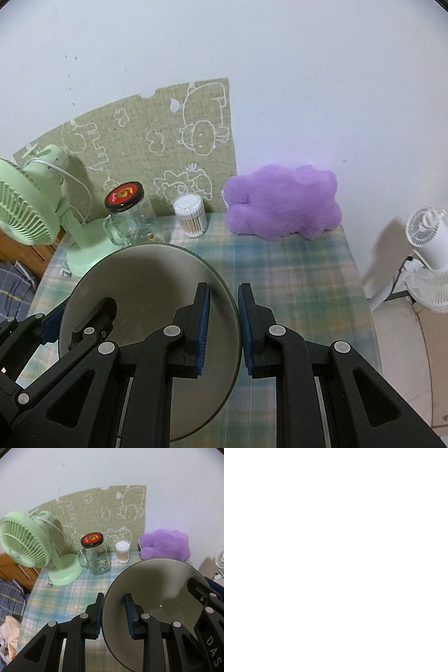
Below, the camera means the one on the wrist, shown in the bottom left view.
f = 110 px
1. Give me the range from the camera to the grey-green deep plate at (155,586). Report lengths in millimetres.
Roughly 131 mm.
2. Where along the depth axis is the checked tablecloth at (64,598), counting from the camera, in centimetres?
About 32.6 cm.
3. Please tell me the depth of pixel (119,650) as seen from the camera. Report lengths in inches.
That's 2.9 in.
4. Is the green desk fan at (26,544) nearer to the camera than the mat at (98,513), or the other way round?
Should be the green desk fan.
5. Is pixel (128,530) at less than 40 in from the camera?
yes
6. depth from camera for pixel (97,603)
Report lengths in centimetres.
It's 9.5 cm away.
